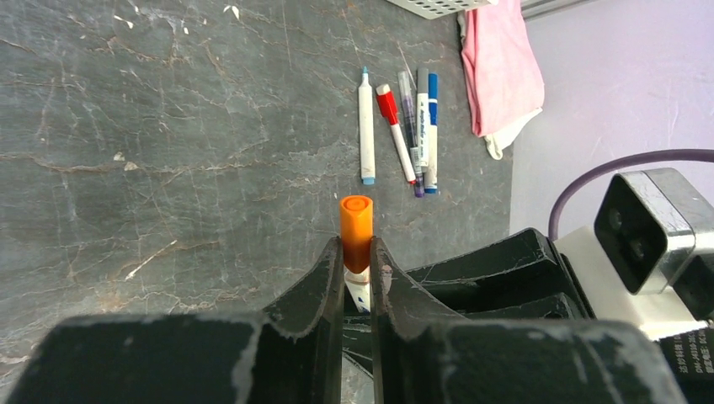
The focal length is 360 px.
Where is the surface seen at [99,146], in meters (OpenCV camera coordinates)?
(-0.137, -0.030, 0.188)

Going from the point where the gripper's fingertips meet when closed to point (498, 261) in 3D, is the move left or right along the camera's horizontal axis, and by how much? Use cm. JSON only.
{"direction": "right", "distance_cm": 6.9}

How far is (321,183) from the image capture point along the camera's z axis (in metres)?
0.310

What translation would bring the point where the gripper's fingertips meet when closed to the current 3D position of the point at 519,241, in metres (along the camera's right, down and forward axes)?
(0.080, 0.000, 0.032)

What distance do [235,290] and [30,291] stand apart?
0.349 ft

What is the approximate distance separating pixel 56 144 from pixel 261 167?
11.7 centimetres

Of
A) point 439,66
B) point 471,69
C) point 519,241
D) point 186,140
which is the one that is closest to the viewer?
point 519,241

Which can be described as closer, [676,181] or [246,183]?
[676,181]

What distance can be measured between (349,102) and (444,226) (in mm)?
224

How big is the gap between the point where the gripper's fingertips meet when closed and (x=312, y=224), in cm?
15.7

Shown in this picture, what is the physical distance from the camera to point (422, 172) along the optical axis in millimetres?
422

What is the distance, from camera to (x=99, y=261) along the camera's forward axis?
0.188 metres

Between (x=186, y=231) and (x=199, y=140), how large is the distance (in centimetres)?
5.8

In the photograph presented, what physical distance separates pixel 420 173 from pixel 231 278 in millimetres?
245

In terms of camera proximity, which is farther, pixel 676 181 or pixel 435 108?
pixel 435 108

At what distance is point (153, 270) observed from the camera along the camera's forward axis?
20.8 cm

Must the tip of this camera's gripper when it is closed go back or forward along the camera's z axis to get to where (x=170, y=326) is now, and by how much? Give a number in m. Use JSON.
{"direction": "back", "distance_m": 0.116}

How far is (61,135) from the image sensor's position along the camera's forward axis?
0.578 feet

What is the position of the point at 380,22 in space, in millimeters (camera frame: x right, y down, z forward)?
(19, -187, 375)

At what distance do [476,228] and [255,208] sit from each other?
389 mm

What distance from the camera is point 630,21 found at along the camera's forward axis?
0.644 meters

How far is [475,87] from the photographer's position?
520 mm

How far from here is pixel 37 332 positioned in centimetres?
16.9

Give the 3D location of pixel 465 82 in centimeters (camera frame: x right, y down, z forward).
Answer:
(14.9, -17.5, 52.9)

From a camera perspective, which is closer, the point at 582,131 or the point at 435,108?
the point at 435,108

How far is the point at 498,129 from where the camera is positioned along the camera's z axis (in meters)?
0.569

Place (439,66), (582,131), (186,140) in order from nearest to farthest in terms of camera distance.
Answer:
(186,140), (439,66), (582,131)
